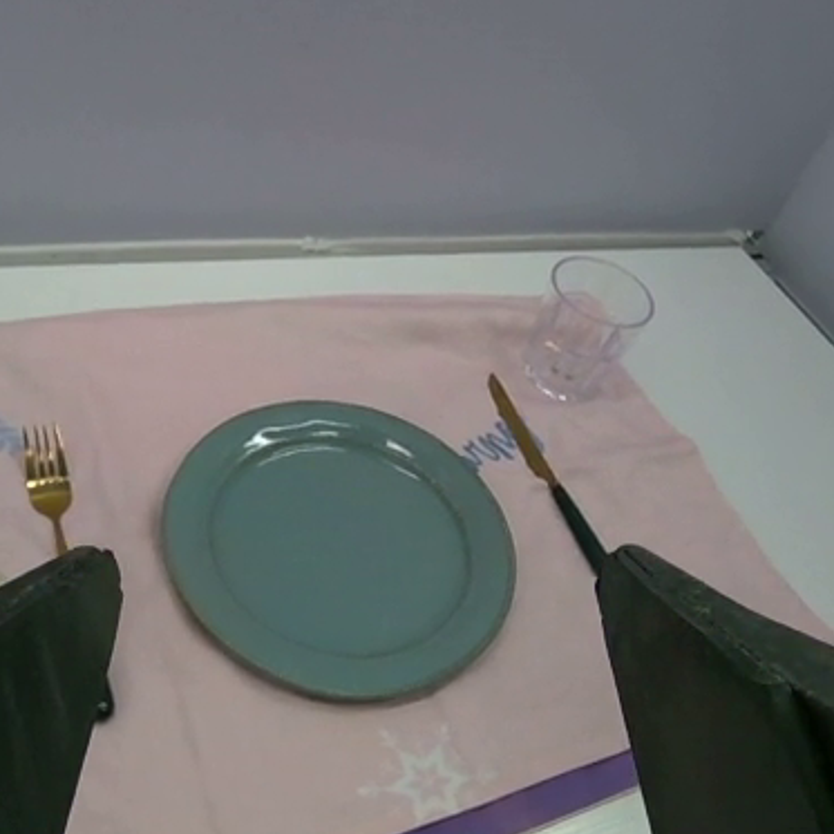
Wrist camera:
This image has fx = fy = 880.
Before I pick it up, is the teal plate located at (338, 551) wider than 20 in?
No
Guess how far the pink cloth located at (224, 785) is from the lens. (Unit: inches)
17.2 in
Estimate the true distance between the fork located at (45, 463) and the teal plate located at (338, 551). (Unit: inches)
7.4 in
